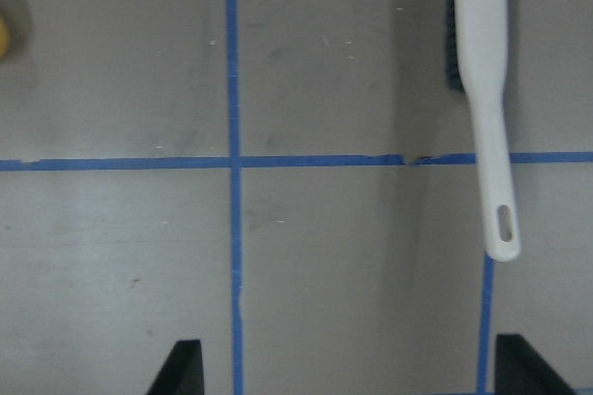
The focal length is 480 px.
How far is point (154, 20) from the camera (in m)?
0.41
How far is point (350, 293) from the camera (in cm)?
45.4
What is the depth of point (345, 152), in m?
0.43
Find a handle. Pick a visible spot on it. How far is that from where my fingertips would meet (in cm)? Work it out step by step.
Where the fingertips would meet: at (345, 348), depth ≈ 16.0 cm
Handle: at (495, 176), depth ≈ 37.0 cm
Ahead = object depth - fingertip depth = 37.0 - 16.0 = 21.0 cm
Right of the fingertips ≈ 13.1 cm
Down from the fingertips ≈ -5.7 cm
Straight-line distance = √(ahead² + right² + down²) = √(21.0² + 13.1² + (-5.7)²) = 25.4 cm
